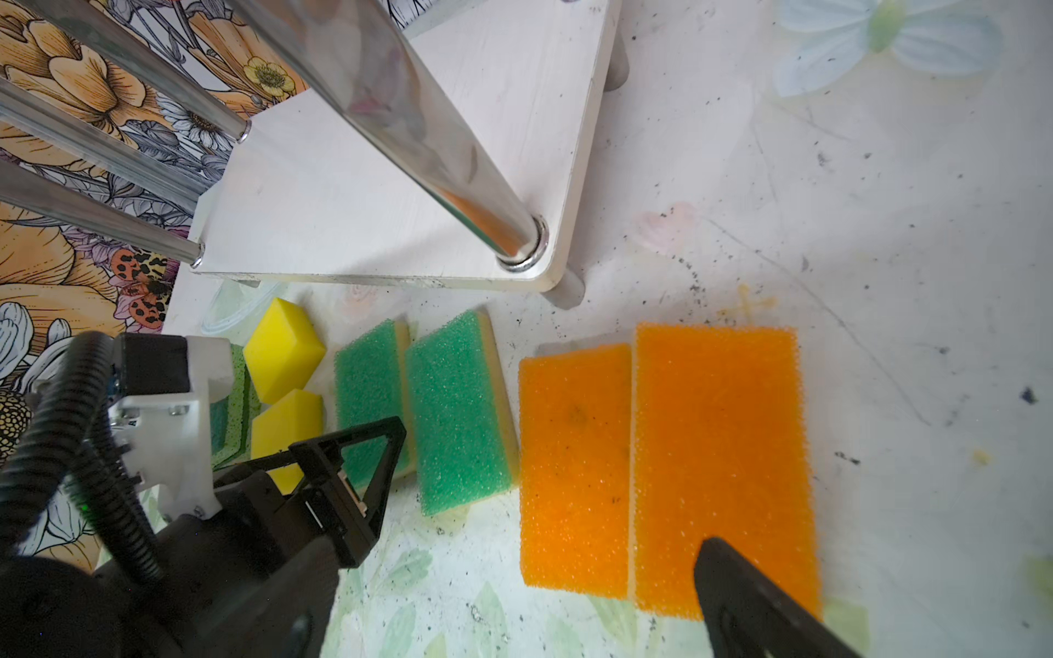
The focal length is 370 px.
To place the yellow sponge at [283, 350] at the orange sponge at [718, 423], the robot would have to move it horizontally to the right in the image.
The orange sponge at [718, 423] sits, compared with the green sponge at [458, 398], to the right in the photo.
the yellow sponge at [283, 350] is the destination; in depth from the camera, the orange sponge at [718, 423] goes farther
the depth move for the orange sponge at [718, 423] to reach the green sponge at [458, 398], relative to the camera, is farther
